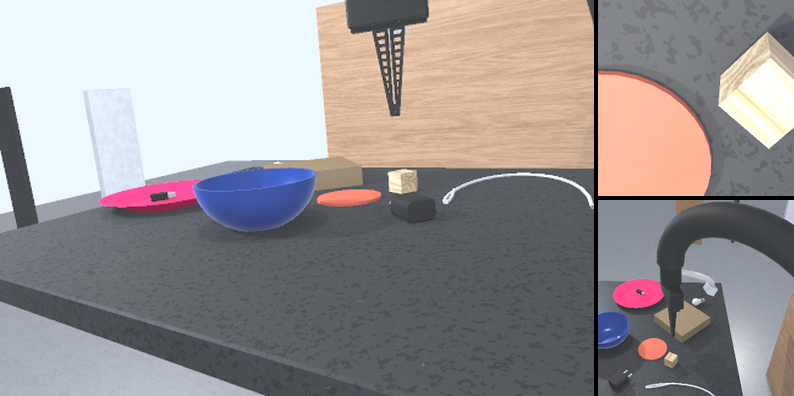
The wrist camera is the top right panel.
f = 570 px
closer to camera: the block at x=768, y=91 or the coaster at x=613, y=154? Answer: Pretty sure it's the block.
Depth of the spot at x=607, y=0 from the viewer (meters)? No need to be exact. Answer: Roughly 0.24m.
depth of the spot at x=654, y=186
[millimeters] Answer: It's 276mm away.
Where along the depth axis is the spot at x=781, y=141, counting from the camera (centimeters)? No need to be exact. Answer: Looks like 27cm.
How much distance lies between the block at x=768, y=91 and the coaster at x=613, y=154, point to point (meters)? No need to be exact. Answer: 0.09m or so.
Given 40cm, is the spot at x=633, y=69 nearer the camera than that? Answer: Yes
